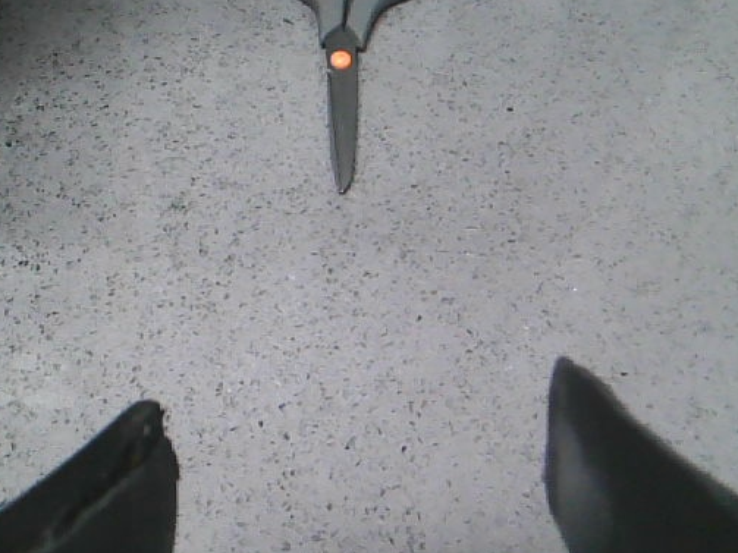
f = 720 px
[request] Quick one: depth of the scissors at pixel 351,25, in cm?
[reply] 37.1 cm.
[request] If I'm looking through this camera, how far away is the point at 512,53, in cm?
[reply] 38.2 cm.
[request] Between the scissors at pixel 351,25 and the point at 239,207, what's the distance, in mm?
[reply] 127 mm.
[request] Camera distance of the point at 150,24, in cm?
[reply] 36.6 cm.
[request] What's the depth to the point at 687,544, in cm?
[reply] 7.5 cm.
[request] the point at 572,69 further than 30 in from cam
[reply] No.
